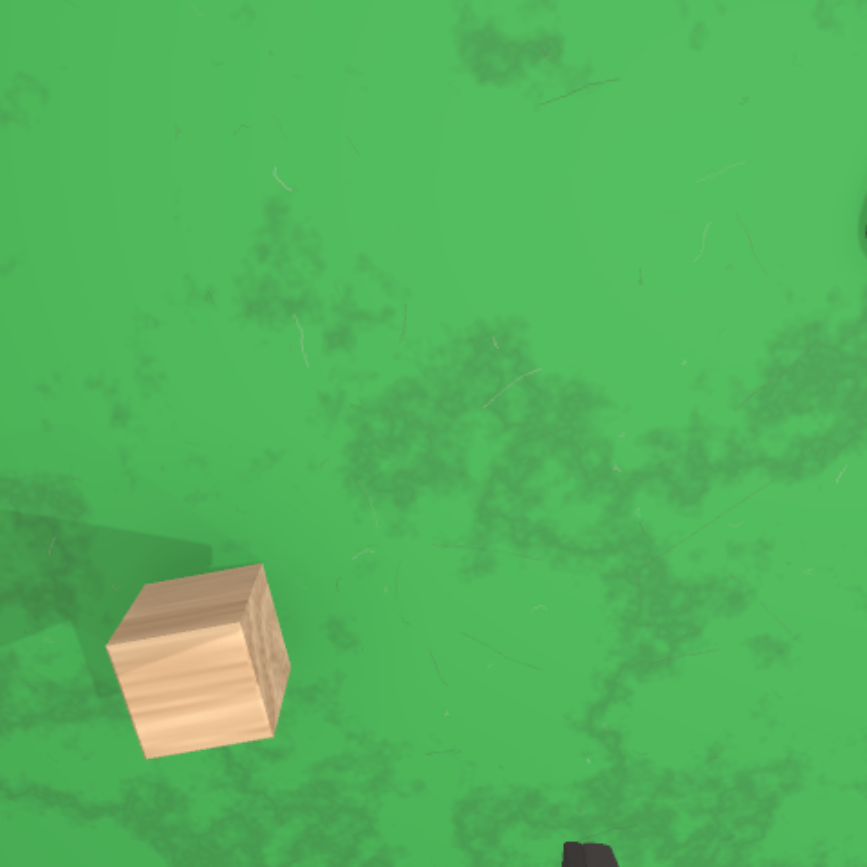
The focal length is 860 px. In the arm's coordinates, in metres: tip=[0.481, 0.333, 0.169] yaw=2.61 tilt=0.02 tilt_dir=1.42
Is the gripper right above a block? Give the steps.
Block: at (201, 661)
Going straight down, the gripper lands at: (329, 516)
Error right in the image ≈ -0.025 m
Error up in the image ≈ -0.021 m
Image right, in the arm's axes = (cos(yaw), sin(yaw)) = (cos(2.61), sin(2.61)) = (-0.862, 0.507)
Image up, in the arm's axes = (-sin(yaw), cos(yaw)) = (-0.507, -0.862)
Move = error right × image right + error up × image up = -0.025 × (-0.862, 0.507) + (-0.021) × (-0.507, -0.862) = (0.032, 0.005) m
New position = tip + move = (0.481, 0.333) + (0.032, 0.005) = (0.513, 0.338) m
Distance to move = √(0.032² + 0.005²) = 0.032 m
Lined up (within 0.02 m)? 0.032 ≥ 0.02, so no
